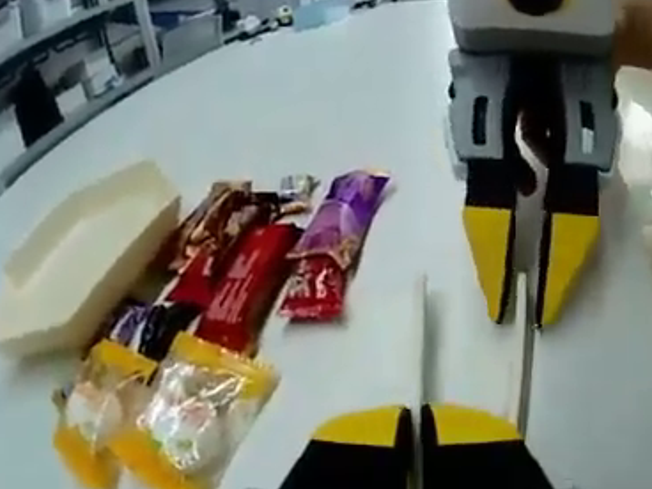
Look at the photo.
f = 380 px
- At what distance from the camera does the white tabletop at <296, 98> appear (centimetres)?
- About 44.8 cm
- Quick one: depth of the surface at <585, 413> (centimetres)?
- About 10.1 cm
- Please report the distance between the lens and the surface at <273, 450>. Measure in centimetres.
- About 12.8 cm
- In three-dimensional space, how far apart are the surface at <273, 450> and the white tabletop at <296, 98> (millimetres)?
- About 413 mm
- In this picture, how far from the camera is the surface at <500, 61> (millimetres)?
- About 148 mm
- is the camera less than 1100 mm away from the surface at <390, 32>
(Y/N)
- Y
